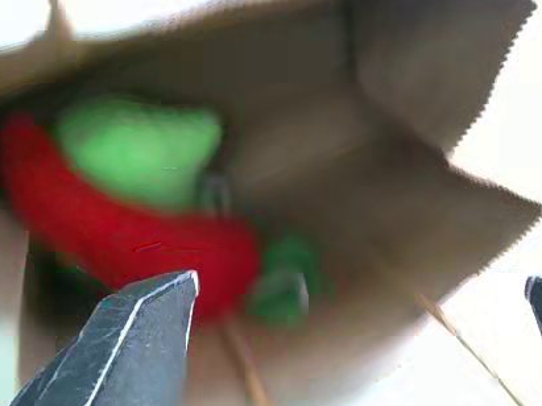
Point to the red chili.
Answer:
[118,232]

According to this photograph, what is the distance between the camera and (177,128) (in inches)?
9.03

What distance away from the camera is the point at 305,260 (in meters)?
0.225

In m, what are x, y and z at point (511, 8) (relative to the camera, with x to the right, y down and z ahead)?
(0.093, -0.076, 0.196)

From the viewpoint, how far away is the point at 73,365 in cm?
6.6

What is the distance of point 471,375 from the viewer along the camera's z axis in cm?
17.8

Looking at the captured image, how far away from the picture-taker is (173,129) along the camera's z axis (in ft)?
0.748

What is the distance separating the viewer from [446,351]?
7.31 inches

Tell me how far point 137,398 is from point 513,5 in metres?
0.196

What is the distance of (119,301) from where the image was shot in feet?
0.266

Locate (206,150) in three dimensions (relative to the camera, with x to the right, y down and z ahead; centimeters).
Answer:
(-2.9, -2.3, 24.1)

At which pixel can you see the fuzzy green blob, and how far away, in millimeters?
(140, 146), 220 millimeters

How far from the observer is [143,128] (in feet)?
0.726
